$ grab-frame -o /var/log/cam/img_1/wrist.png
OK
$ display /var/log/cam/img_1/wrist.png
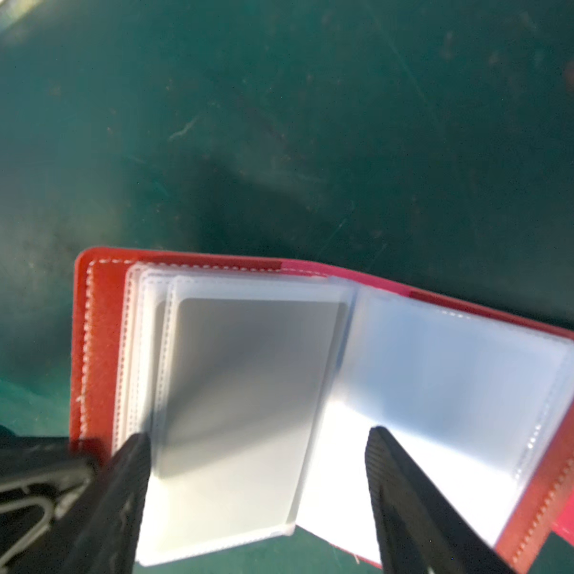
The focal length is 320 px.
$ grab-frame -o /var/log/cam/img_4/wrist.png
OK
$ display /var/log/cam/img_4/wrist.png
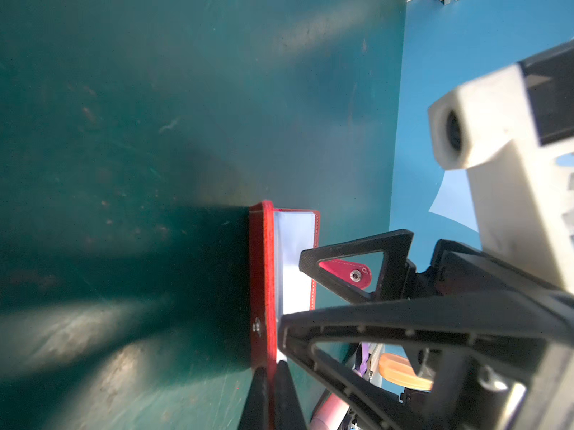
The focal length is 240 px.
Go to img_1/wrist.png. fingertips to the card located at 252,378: 0.023 m
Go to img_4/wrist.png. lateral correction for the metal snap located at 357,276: right
